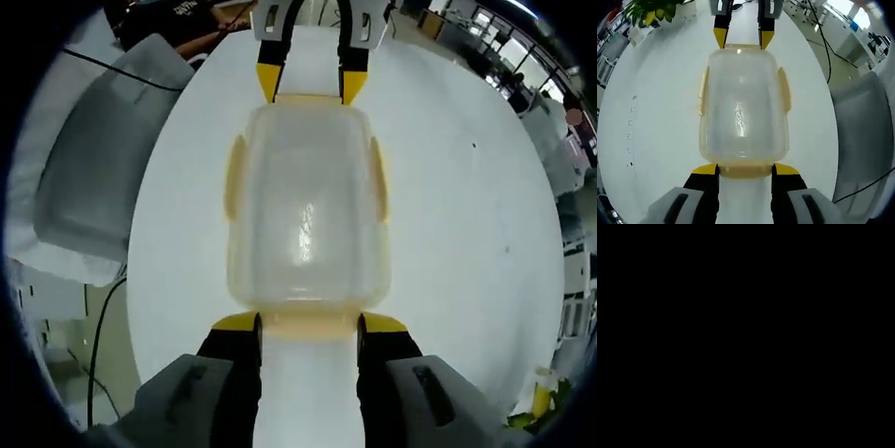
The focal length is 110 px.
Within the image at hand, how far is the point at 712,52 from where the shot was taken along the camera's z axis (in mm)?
262

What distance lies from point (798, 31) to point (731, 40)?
296mm

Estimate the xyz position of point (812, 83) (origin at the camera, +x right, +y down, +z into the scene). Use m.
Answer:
(0.181, -0.077, 0.248)

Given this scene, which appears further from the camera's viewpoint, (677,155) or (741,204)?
(677,155)

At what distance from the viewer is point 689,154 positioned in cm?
18.5

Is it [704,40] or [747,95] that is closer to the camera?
[747,95]

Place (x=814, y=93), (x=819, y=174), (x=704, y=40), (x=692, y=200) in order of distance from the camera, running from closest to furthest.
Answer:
(x=692, y=200), (x=819, y=174), (x=814, y=93), (x=704, y=40)

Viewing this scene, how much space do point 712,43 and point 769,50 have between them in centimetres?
17.2

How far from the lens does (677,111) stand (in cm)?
20.9

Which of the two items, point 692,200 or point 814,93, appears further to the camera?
point 814,93

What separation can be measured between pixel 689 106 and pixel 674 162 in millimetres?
129

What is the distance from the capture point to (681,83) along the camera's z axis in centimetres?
22.9

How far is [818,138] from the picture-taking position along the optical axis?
0.206 m

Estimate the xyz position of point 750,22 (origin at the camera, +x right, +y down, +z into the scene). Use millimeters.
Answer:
(16, -350, 322)

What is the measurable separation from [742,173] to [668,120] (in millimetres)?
202

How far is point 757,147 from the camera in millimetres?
160

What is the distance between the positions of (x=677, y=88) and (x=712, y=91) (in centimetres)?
12.0

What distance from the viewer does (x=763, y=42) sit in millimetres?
148

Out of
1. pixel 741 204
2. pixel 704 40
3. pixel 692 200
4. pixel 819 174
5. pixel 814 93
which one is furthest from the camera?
pixel 704 40

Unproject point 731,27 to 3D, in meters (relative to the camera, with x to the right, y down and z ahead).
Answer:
(-0.052, -0.302, 0.304)

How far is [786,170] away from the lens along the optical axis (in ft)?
0.275

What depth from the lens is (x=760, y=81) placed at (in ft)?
0.617

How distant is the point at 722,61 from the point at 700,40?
0.188 m
